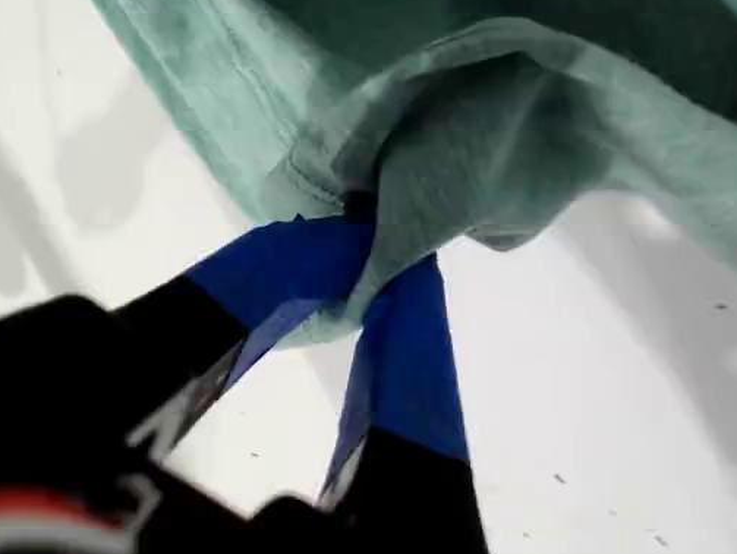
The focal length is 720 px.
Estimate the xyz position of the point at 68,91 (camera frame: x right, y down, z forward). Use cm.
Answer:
(-12.2, -7.5, 29.5)

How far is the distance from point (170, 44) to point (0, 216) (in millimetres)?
194

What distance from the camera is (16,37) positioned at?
29.9 centimetres

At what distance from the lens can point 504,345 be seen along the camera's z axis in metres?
0.23

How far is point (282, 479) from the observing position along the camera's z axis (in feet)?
1.10

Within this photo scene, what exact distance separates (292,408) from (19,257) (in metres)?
0.18

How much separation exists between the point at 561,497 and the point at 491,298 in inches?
3.03

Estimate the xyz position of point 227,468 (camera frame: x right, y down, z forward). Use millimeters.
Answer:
(-69, 95, 358)

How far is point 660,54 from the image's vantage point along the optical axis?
16.1cm

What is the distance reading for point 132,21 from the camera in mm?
242

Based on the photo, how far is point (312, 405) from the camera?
30.0 cm

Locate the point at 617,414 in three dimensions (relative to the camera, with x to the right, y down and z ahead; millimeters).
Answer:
(75, 41, 217)

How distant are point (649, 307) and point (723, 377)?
0.03 metres

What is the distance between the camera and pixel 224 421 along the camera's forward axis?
34.1cm

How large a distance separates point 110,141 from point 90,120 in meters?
0.01

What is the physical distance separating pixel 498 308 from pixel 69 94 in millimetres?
196

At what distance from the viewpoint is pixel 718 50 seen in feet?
0.51

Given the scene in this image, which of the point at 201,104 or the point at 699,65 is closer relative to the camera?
the point at 699,65

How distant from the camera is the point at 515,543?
269 millimetres

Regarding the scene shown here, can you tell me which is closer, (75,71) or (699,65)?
(699,65)

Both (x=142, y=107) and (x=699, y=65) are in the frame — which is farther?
(x=142, y=107)
